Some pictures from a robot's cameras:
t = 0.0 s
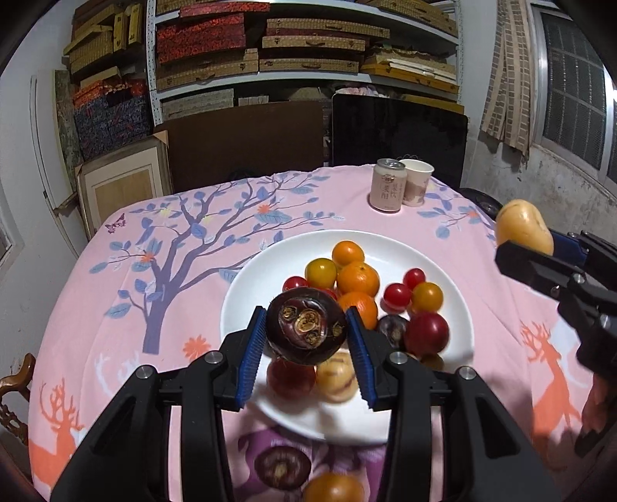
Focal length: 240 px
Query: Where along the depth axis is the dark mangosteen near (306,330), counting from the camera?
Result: 10.3 cm.
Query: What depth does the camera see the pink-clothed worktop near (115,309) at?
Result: 24.0 cm.
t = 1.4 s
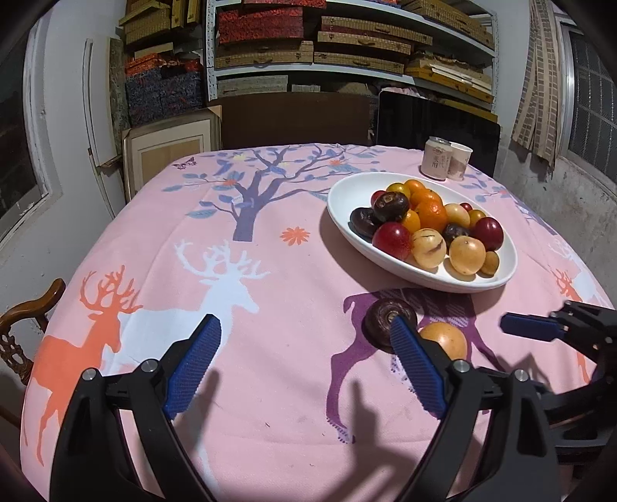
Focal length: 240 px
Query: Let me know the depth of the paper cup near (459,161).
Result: 43.7 cm.
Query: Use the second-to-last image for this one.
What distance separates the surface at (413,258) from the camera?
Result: 28.4 cm.
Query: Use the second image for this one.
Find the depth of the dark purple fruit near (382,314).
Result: 16.7 cm.
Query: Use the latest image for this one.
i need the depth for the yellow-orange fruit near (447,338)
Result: 13.5 cm.
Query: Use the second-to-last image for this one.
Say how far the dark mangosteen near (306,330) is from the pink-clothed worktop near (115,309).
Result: 29.6 cm.
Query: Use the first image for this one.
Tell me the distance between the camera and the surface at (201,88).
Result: 89.1 cm.
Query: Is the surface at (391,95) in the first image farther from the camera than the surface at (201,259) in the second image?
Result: Yep.
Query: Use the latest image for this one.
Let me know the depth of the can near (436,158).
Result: 42.6 cm.
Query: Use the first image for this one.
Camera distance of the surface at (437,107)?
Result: 111.1 cm.
